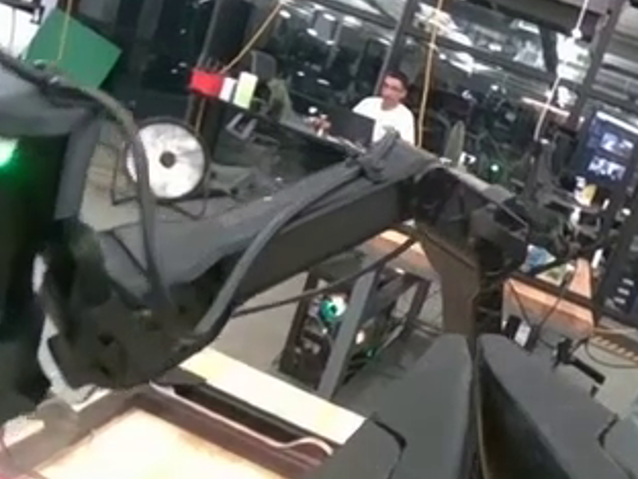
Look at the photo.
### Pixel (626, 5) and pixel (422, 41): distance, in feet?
4.4 feet.

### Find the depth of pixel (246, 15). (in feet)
16.4 feet.

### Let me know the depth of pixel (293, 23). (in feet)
15.9 feet.

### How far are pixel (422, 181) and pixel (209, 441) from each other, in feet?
1.4 feet.

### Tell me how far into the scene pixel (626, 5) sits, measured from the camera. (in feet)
13.2 feet.

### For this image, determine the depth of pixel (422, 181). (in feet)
1.5 feet.

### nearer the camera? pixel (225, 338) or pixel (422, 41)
Pixel (225, 338).

